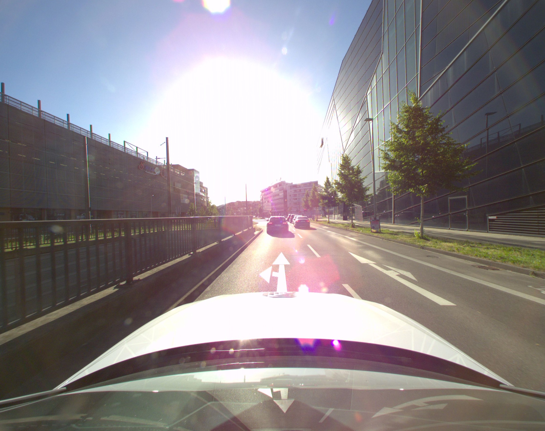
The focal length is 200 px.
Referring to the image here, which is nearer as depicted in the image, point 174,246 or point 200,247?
point 174,246

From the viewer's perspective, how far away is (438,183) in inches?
383

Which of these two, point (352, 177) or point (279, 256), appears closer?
point (279, 256)

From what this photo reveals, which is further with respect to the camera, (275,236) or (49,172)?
(49,172)

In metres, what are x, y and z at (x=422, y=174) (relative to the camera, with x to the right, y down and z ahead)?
(7.57, -2.03, 10.55)

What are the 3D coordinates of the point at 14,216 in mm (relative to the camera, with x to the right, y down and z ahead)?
(-45669, 351, 35582)

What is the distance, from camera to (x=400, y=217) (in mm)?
19995

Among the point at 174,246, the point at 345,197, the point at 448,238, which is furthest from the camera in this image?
the point at 345,197

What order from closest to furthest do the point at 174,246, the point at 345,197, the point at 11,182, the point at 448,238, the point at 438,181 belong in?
the point at 174,246, the point at 438,181, the point at 448,238, the point at 345,197, the point at 11,182

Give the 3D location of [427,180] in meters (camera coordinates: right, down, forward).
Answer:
(7.04, -1.57, 9.51)

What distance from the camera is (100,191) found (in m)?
52.5

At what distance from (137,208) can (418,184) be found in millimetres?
75477

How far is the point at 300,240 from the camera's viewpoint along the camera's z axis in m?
12.0

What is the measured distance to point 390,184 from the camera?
1245 cm

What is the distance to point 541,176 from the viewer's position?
9071 mm

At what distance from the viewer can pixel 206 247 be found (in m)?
6.69

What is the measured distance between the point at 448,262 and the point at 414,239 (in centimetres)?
470

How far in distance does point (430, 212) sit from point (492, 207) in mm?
4601

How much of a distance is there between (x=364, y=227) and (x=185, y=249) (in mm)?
18169

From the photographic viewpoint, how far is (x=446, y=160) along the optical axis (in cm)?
912

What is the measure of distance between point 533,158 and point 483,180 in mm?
2395

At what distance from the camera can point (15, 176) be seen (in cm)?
3538

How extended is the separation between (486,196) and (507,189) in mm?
1071
